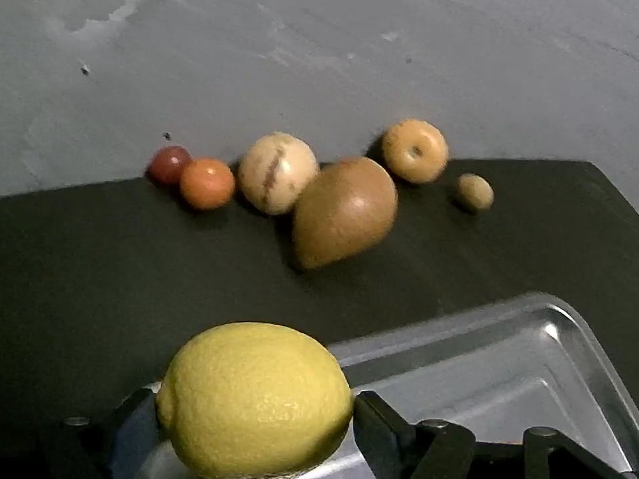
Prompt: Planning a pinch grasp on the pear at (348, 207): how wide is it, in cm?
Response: Around 6.4 centimetres

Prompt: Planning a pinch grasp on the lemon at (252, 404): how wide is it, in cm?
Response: Around 5.5 centimetres

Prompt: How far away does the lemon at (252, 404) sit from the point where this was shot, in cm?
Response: Around 13.4 centimetres

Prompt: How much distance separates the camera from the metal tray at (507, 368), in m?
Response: Around 0.275 metres

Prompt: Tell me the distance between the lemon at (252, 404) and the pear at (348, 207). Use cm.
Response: Around 16.6 centimetres

